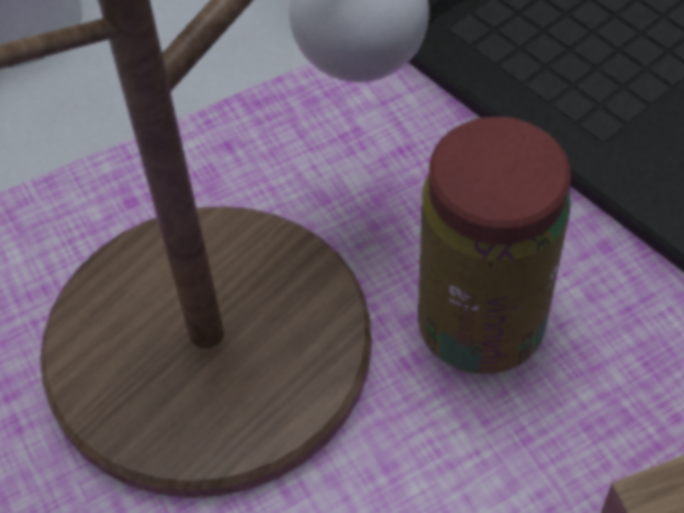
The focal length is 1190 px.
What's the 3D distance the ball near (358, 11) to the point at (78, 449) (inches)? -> 8.7 inches
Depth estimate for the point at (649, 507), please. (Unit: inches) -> 18.5 inches
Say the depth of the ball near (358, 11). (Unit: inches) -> 17.9 inches
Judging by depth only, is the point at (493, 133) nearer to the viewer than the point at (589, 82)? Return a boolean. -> true
